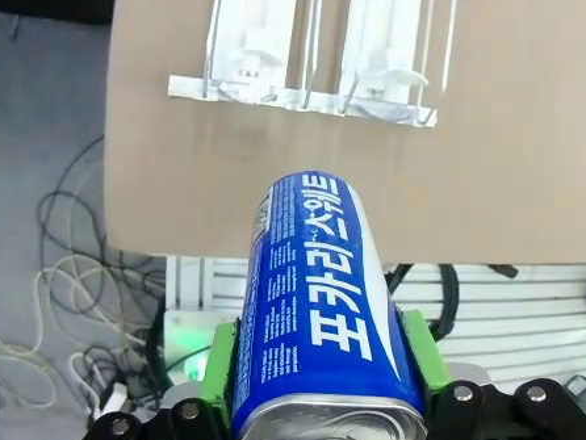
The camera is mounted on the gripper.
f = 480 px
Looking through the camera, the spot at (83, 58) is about 119.6 cm away.
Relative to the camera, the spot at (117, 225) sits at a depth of 43.1 cm.
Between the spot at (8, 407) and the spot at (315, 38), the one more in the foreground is the spot at (315, 38).
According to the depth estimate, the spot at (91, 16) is 82.6 cm from the camera.
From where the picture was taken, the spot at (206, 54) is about 39.5 cm away.
